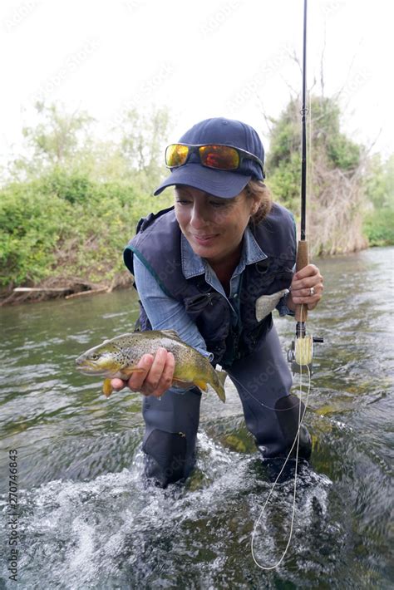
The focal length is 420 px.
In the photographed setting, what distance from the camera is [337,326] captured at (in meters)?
7.91

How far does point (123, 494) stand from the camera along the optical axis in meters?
3.42

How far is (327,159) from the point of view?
27.7m

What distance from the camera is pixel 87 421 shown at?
4801mm

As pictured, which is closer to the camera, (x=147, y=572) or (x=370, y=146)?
(x=147, y=572)

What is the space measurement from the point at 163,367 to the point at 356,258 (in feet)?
70.4

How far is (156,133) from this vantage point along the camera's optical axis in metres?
39.8

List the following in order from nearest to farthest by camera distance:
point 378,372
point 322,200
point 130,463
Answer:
point 130,463 → point 378,372 → point 322,200

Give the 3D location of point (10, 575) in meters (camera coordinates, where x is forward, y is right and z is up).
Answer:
(2.62, -1.17, -1.76)

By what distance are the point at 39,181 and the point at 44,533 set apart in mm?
16865

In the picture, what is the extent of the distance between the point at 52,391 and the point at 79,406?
2.54ft

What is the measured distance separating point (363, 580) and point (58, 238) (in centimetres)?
1639

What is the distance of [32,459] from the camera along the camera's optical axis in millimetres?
4070

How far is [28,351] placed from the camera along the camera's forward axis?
798 centimetres

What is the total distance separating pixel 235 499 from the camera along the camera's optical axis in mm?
3250

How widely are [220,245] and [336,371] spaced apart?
3.74 metres

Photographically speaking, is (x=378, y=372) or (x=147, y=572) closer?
(x=147, y=572)

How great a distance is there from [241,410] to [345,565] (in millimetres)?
2325

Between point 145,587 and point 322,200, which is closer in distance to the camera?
point 145,587

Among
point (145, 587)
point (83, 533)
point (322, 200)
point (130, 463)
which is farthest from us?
point (322, 200)

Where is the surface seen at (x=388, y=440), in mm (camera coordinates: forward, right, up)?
(3713, 1705, -1291)

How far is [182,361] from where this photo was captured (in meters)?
2.41

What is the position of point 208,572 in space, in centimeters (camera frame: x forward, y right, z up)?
(254, 7, -169)
